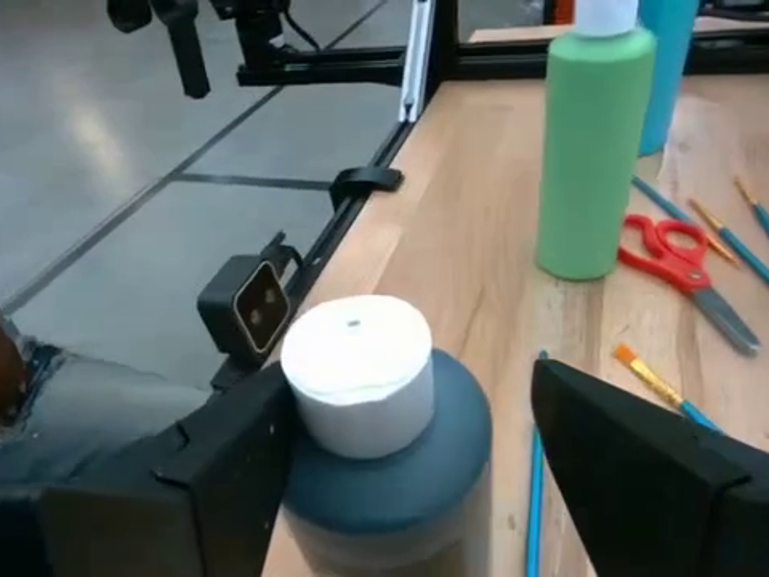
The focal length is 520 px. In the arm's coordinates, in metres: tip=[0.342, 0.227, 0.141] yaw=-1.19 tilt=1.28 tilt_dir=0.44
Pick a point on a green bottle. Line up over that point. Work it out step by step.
Green bottle: pixel (591, 143)
Spot straight below the gripper: (412, 378)
Error right in the image ≈ 0.100 m
Error up in the image ≈ 0.181 m
Image right, in the arm's axes = (cos(yaw), sin(yaw)) = (cos(-1.19), sin(-1.19)) = (0.372, -0.928)
Image up, in the arm's axes = (-sin(yaw), cos(yaw)) = (0.928, 0.372)
Move = error right × image right + error up × image up = 0.100 × (0.372, -0.928) + 0.181 × (0.928, 0.372) = (0.205, -0.025) m
New position = tip + move = (0.342, 0.227) + (0.205, -0.025) = (0.547, 0.202) m
Distance to move = √(0.205² + (-0.025)²) = 0.207 m
Lined up before the move (within 0.02 m)? 0.207 ≥ 0.02, so no
